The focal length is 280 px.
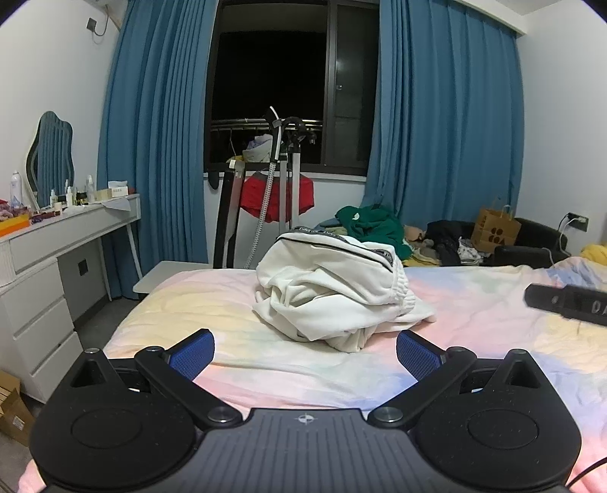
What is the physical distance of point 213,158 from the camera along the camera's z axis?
1.894 meters

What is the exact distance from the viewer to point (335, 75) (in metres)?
1.682

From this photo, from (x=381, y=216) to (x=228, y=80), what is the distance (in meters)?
1.501

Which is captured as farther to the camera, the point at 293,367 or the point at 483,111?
the point at 483,111

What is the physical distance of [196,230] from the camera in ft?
5.802

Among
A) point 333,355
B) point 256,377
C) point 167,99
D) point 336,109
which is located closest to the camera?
point 256,377

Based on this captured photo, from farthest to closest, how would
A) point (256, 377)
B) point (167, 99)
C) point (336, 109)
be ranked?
point (336, 109)
point (167, 99)
point (256, 377)

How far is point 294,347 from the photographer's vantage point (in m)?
0.460

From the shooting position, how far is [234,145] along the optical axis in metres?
1.992

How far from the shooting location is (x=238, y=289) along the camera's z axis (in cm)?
59.7

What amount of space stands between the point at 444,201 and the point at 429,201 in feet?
0.432

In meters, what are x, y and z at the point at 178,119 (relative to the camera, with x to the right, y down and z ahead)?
(-0.837, -0.955, 1.532)

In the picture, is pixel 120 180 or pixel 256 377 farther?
pixel 120 180

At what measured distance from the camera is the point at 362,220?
1.532m

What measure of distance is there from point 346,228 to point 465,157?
3.573 ft

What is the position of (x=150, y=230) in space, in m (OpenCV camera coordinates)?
(-1.074, -0.242, 1.725)

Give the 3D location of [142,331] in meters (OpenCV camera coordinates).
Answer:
(-0.297, 0.118, 0.439)

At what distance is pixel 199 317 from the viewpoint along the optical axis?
491 mm

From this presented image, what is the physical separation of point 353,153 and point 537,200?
148.9cm

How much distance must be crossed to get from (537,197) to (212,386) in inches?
93.32

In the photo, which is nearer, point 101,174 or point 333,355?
point 333,355

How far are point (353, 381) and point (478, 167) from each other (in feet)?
6.632

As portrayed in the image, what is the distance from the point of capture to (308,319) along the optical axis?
445mm
